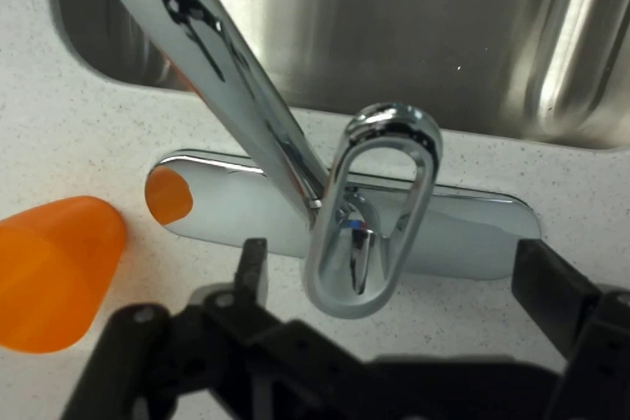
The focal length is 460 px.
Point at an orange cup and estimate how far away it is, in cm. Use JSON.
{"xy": [35, 276], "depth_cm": 28.4}
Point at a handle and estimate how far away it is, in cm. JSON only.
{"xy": [376, 270], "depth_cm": 19.9}
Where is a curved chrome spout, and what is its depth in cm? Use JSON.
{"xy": [236, 88], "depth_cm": 16.7}
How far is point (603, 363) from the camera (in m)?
0.086
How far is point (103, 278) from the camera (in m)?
0.268
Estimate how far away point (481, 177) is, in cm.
28.8
